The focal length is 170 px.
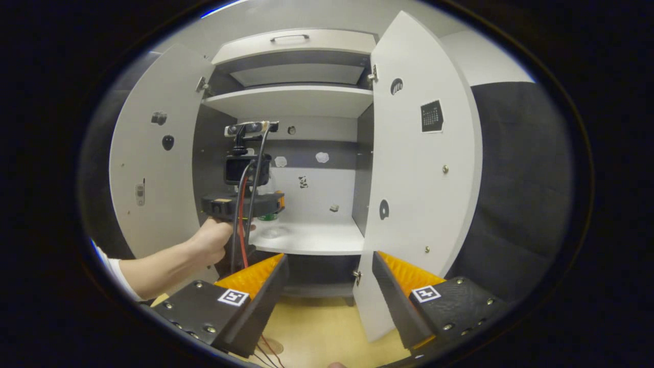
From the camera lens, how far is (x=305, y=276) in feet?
1.735

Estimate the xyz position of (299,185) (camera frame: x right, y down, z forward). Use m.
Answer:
(-0.107, -0.012, 0.608)

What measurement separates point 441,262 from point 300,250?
319mm

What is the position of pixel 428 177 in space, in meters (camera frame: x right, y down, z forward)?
(0.117, -0.014, 0.164)

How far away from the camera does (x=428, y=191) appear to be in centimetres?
16.4

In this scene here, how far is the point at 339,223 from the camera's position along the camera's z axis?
1.834 ft

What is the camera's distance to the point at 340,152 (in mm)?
605

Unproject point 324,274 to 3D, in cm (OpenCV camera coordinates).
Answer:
(-1.3, 37.5, 54.2)

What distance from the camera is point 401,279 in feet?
0.298

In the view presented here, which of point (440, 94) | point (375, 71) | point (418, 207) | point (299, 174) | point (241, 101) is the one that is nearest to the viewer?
point (440, 94)

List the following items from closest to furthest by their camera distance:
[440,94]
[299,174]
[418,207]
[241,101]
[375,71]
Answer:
[440,94] → [418,207] → [375,71] → [241,101] → [299,174]

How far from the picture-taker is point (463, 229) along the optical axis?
0.106 m

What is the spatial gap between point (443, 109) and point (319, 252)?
39.7 cm

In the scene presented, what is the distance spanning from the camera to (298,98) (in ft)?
1.323

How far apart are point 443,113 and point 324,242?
1.344ft

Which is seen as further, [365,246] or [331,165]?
[331,165]

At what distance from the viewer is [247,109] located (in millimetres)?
458

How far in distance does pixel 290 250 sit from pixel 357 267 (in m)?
0.215

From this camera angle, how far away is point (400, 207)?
230 mm

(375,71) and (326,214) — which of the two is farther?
(326,214)

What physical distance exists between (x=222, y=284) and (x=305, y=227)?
44.0cm

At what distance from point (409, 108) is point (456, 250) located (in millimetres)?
217

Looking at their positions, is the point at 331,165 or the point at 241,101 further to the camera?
the point at 331,165
